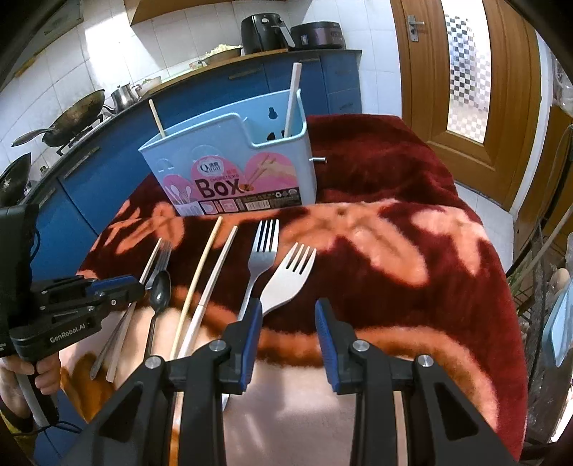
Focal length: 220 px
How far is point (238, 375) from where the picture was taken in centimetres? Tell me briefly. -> About 6.7 centimetres from the camera.
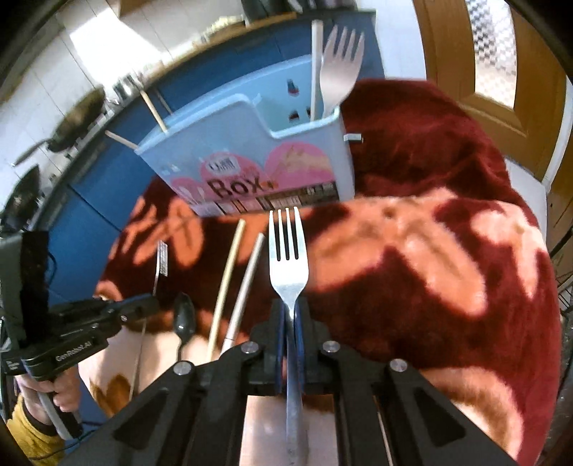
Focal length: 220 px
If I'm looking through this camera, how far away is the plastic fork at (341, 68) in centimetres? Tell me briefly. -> Close to 11.0 centimetres.
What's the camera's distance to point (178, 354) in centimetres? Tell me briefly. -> Point (178, 354) sits about 15.2 centimetres away.
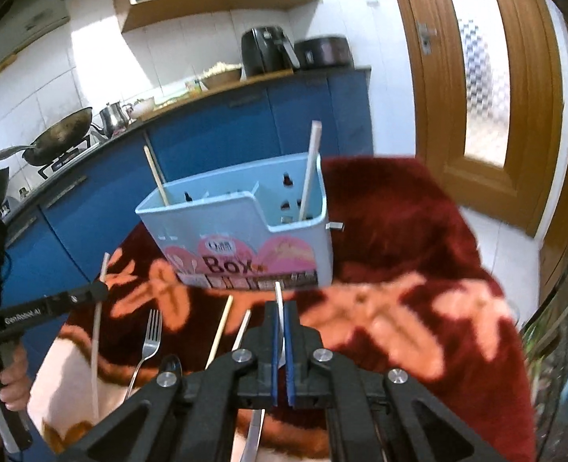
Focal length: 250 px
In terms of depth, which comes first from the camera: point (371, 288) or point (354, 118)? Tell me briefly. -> Point (371, 288) is closer to the camera.
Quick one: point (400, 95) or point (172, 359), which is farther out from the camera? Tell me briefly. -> Farther: point (400, 95)
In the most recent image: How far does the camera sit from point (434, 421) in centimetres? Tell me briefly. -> Around 4.3 centimetres.
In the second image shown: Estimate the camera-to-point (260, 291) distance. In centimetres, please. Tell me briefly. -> Depth: 16.0 centimetres.
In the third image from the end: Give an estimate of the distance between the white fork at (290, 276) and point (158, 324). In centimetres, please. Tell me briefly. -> I get 12.5 centimetres.
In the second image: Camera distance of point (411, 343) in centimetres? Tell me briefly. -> 10.6 centimetres, roughly.
